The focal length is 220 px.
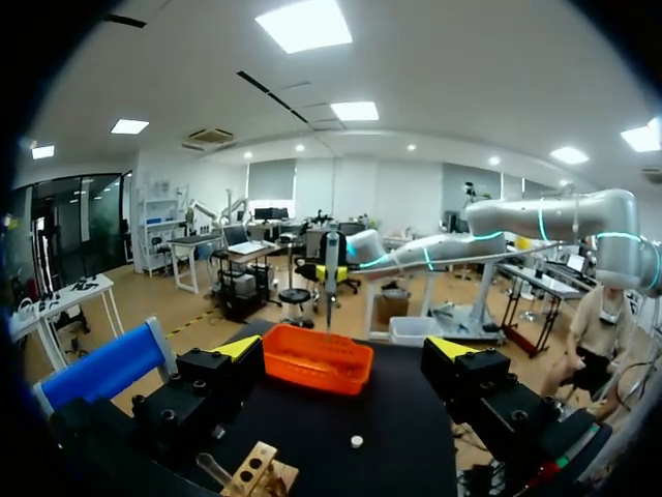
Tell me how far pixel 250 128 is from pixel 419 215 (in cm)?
411.9

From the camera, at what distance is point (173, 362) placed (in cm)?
25.6

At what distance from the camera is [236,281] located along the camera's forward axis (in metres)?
2.492

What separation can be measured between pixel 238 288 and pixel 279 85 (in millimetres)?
2472

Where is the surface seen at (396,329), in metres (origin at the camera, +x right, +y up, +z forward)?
(0.488, -0.627, 1.838)

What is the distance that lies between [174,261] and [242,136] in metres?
2.621

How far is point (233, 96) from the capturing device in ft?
6.160

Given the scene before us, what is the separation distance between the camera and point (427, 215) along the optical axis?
493.9cm

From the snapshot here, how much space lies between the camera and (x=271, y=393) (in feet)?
1.483

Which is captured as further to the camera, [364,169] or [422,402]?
[364,169]

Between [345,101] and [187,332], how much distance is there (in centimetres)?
325.8

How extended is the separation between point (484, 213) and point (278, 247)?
7.224ft

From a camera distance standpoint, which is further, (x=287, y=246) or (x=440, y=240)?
(x=287, y=246)

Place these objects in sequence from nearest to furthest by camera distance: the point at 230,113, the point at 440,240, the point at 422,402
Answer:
the point at 422,402 → the point at 440,240 → the point at 230,113

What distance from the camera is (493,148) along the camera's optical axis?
278.9cm

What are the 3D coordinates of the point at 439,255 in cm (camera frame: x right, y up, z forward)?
(28.0, 1.1, 58.8)

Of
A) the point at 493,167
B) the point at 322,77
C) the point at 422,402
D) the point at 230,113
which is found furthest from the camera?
the point at 493,167

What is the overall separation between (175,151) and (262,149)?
2.079 m

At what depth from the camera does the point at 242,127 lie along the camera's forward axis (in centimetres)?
300.3

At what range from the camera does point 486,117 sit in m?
1.976

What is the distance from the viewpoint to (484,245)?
0.503 metres

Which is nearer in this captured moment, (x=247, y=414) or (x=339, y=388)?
(x=247, y=414)

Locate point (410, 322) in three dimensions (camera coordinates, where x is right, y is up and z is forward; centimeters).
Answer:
(60.5, -56.1, 182.2)
